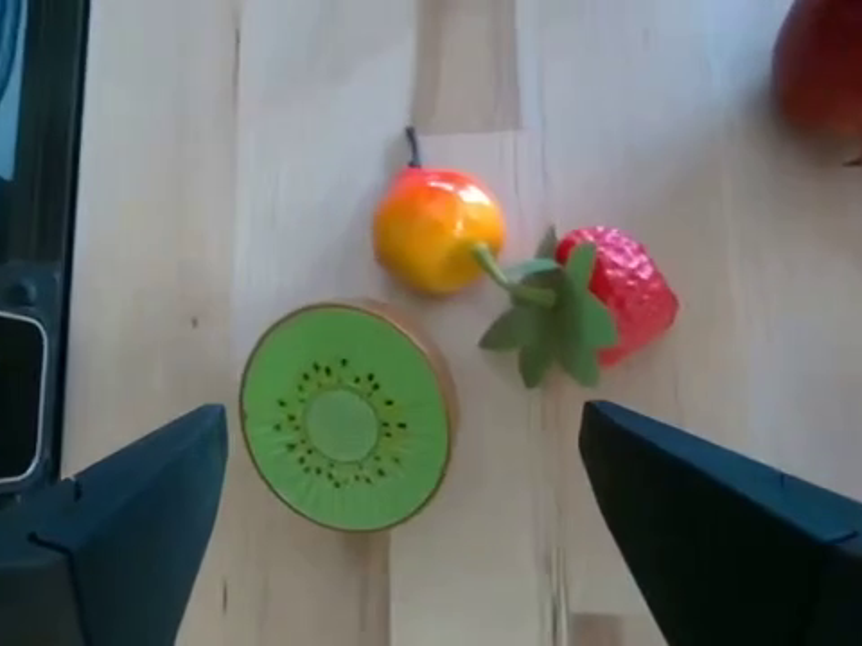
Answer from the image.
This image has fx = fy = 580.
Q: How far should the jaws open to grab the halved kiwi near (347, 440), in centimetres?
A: Probably around 4.7 cm.
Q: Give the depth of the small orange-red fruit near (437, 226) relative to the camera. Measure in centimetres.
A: 13.5 cm.
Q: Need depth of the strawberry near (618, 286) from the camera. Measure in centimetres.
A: 12.5 cm.
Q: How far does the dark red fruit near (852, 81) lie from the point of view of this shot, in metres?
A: Looks like 0.124 m.
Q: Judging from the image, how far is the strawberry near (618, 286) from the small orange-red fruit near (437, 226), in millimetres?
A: 42 mm
